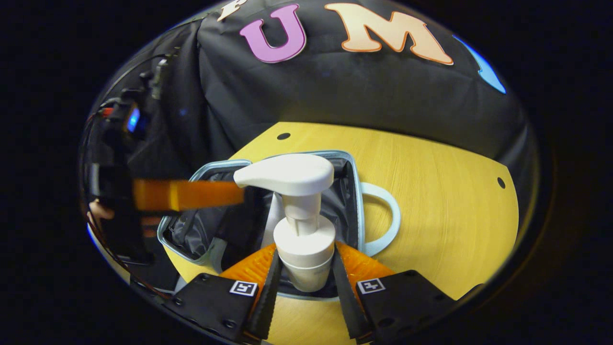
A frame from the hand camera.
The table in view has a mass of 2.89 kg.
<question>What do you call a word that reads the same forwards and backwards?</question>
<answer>A word that reads the same in both directions is called a palindrome.</answer>
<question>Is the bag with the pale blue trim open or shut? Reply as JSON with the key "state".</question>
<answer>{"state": "open"}</answer>
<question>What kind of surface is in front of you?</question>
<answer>It is a yellowish, wood-look tabletop.</answer>
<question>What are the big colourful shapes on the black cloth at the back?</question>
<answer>They are large letters, including a U and an M.</answer>
<question>Would you say the white pump bottle seen at (x=299, y=215) sits under 0.2 metres away from the camera? True or false?</question>
<answer>true</answer>
<question>Could you estimate how far the spot seen at (x=352, y=177) is from the camera? I need it in metres. Use a full sentence.</question>
<answer>The spot seen at (x=352, y=177) appears at a camera distance of 0.295 metres.</answer>
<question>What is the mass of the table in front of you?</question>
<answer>The table has a mass of 2.89 kg.</answer>
